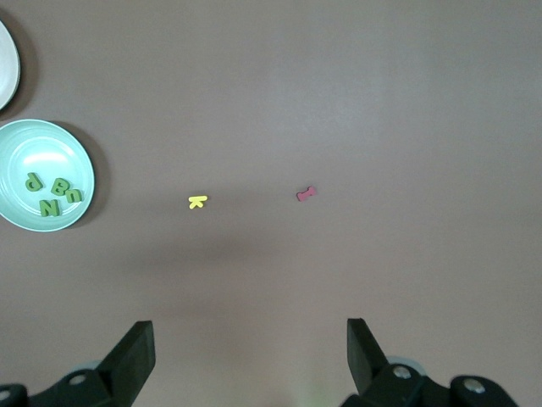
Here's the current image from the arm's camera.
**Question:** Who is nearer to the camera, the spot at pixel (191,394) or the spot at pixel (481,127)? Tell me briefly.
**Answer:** The nearer one is the spot at pixel (481,127).

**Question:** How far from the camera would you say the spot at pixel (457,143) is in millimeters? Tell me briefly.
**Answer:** The camera is 590 mm from the spot at pixel (457,143).

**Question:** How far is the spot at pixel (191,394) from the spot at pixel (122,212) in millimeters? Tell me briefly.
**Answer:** Roughly 404 mm.

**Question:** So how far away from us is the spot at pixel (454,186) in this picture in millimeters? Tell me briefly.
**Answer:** 604 mm, roughly.

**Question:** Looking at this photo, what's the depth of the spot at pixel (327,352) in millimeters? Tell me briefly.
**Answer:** About 662 mm.

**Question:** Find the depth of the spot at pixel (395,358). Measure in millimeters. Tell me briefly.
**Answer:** About 658 mm.

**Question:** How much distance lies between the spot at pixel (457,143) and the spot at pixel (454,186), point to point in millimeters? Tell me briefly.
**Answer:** 77 mm or so.

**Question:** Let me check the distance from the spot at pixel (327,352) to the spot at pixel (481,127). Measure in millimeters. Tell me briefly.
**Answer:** They're about 518 mm apart.

